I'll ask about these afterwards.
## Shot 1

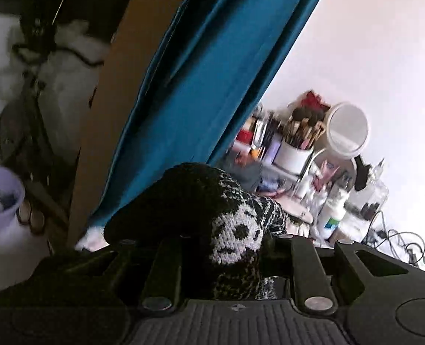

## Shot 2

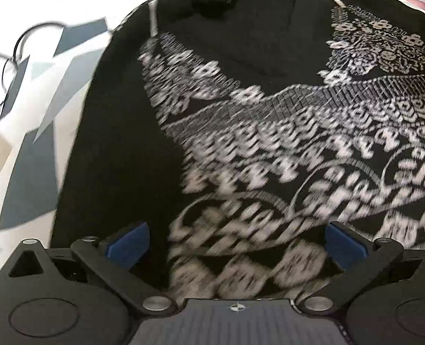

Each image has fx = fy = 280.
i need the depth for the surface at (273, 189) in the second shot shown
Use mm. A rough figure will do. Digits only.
178
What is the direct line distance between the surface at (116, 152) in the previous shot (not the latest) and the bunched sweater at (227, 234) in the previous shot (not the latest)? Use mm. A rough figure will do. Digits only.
543
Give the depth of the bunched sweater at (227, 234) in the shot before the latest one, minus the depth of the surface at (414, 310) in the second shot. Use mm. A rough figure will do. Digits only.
45
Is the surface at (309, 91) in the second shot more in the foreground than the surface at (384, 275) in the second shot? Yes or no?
No
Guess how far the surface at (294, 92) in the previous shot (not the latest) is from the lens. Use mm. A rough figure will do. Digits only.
1058
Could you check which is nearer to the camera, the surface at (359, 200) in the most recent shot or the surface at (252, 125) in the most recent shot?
surface at (359, 200) in the most recent shot
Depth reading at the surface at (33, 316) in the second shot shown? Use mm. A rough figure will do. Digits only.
50
